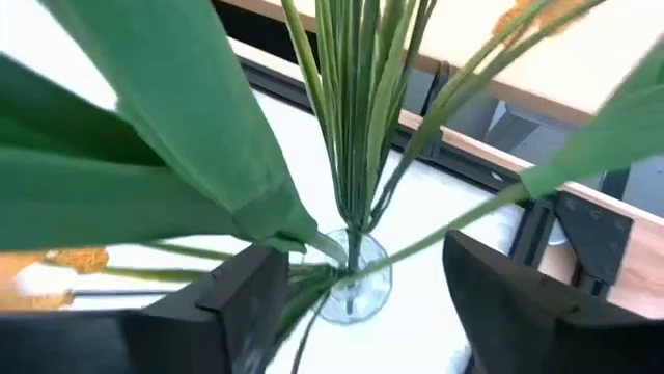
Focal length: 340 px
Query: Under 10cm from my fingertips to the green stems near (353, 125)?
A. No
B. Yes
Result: B
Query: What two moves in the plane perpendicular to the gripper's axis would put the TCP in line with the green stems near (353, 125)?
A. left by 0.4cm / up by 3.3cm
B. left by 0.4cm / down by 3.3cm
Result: A
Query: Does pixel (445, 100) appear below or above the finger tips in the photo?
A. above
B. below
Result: A
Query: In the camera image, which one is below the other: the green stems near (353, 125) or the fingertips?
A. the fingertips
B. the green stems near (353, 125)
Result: A
